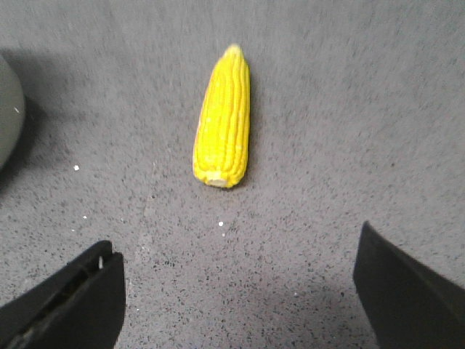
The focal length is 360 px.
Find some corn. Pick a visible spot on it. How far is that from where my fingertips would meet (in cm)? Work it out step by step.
Where the fingertips would meet: at (239, 264), depth ≈ 11.7 cm
Corn: at (221, 138), depth ≈ 32.7 cm
Ahead = object depth − fingertip depth = 32.7 − 11.7 = 21.0 cm
Right of the fingertips ≈ -1.1 cm
Down from the fingertips ≈ -5.7 cm
Total distance = √(ahead² + right² + down²) = √(21.0² + (-1.1)² + (-5.7)²) = 21.8 cm
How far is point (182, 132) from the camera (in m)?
0.39
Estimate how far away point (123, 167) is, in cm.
36.7
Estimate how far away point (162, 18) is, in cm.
49.6
